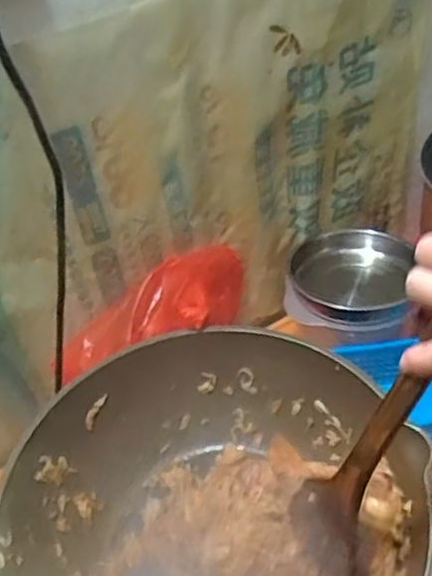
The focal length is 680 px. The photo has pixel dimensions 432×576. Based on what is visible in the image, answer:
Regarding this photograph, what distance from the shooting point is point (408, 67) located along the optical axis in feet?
2.390

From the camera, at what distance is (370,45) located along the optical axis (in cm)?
66.8

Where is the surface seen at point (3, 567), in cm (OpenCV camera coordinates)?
(-15.4, 20.3, 50.1)

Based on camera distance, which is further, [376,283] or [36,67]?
[376,283]

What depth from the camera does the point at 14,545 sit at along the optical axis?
1.720 feet

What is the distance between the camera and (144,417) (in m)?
0.639

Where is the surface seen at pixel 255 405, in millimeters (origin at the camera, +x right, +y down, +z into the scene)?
(37, 111, 636)

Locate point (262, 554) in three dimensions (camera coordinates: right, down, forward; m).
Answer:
(0.036, 0.207, 0.527)

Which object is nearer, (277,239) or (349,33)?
(349,33)

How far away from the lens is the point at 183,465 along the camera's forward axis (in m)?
0.632

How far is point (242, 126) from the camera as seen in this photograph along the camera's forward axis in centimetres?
65.0

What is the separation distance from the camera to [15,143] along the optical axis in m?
0.539

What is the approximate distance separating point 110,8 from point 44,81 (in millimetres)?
76

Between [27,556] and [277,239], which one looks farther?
[277,239]

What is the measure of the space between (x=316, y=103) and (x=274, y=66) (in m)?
0.066

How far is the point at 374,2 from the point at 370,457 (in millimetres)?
435

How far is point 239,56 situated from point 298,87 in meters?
0.075

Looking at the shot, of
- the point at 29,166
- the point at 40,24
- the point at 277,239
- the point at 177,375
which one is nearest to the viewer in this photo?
the point at 40,24

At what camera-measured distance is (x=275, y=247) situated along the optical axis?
762 millimetres

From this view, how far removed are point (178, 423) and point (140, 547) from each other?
0.119 m

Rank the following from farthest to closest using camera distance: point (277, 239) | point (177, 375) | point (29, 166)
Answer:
point (277, 239)
point (177, 375)
point (29, 166)

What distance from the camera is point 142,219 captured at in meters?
0.650

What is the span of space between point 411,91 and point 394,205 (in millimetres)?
144
